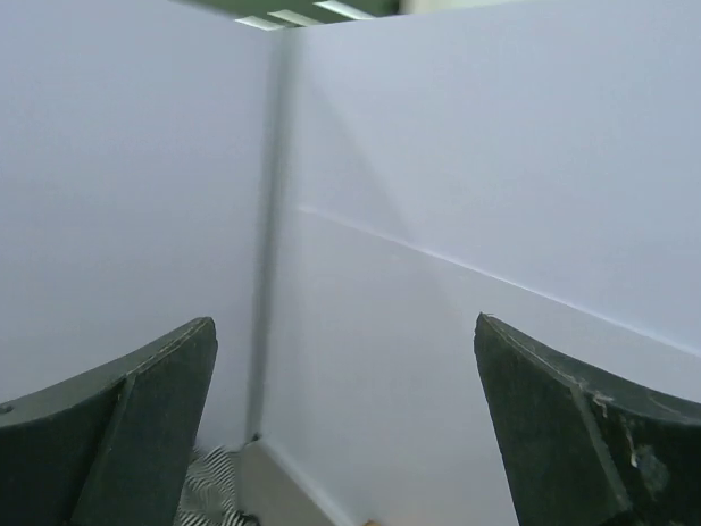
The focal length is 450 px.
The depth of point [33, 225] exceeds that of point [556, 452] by 24.3 in.
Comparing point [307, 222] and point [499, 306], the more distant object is point [307, 222].
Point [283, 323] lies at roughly 38.7 in from the camera.
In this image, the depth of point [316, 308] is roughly 35.2 in.
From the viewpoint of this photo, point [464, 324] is 25.6 in away.
